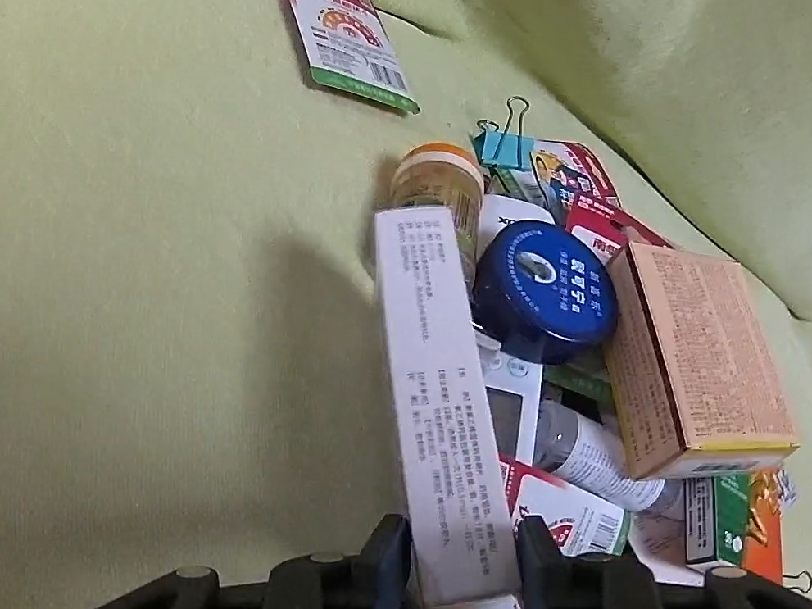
Operator: A vertical line sweeps across the photo from right to left. Which does it reach last, the orange-capped bottle at 437,181 or the tube at 597,460?
Robot: the orange-capped bottle
Operator: If you trim the photo inward from its left edge, which gets cut off first, the tube at 597,460 or the red blister card at 347,38?
Robot: the red blister card
Operator: After a horizontal flip of the picture, would the teal binder clip at 503,144 sit further to the left or right than the red blister card at 347,38?
Robot: left
Operator: If a second camera were placed far out along the first camera's view direction, facing back at it, which object would it see as closer, the teal binder clip at 503,144 or the orange-capped bottle at 437,181?
Robot: the teal binder clip
